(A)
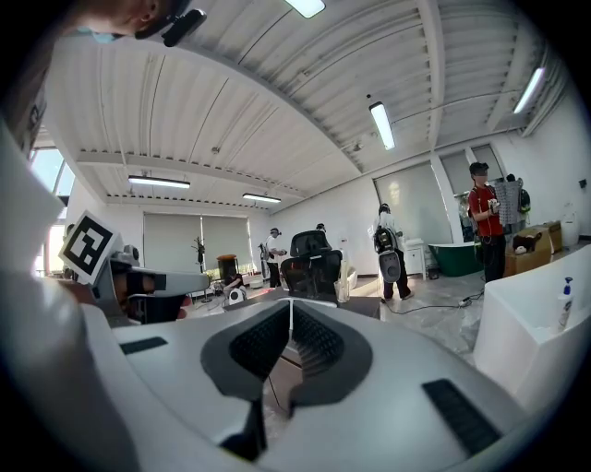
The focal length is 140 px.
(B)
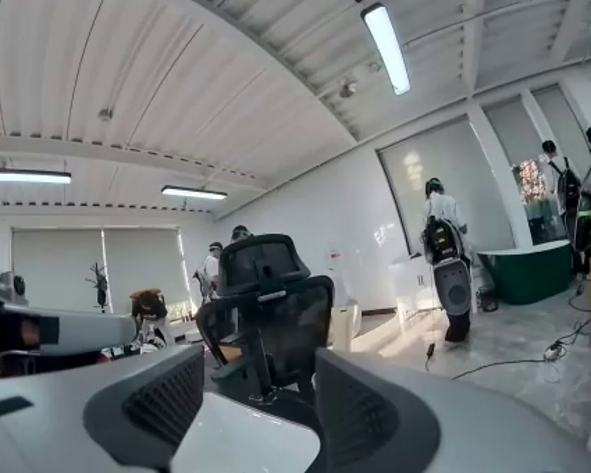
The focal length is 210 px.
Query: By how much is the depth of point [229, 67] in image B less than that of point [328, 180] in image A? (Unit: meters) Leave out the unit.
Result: 2.25
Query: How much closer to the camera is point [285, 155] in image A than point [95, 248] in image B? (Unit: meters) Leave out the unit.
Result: 0.39
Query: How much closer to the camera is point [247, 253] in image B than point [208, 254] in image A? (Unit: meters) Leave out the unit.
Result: 3.27
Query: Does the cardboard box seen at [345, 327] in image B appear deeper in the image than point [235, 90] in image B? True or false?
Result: False
